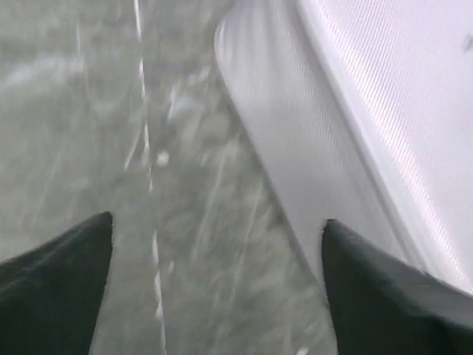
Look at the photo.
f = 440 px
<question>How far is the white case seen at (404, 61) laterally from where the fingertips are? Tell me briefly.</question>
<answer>Approximately 4 inches to the right.</answer>
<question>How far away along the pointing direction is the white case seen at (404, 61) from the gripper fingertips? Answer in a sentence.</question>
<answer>The white case seen at (404, 61) is 4 inches ahead.</answer>
